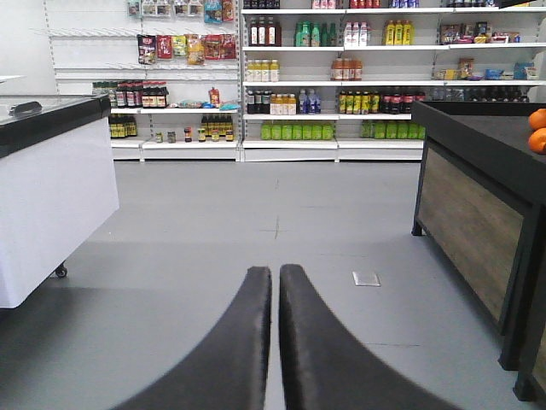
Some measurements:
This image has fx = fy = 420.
Question: Which of the dark wood-panelled display stand at x=478, y=196 or the point at x=525, y=360 is the shorter distance from the camera?
Answer: the point at x=525, y=360

Question: What depth does the camera see the point at x=209, y=257 at?
Answer: 2.18 metres

Question: Give me the difference in range between the point at x=214, y=71 and the point at x=515, y=129, the first being farther.
Answer: 2.50 metres

Question: Say the depth of the point at x=235, y=79.
Answer: 4.08 metres

Question: What's the z-distance of the point at x=473, y=377 from the camera?
Answer: 1.38 metres

Question: Is distance camera to the point at x=159, y=107 smaller than 3 metres?
Answer: no

Question: Can you measure the dark wood-panelled display stand at x=478, y=196 to the point at x=525, y=360?
Answer: 0.60 metres

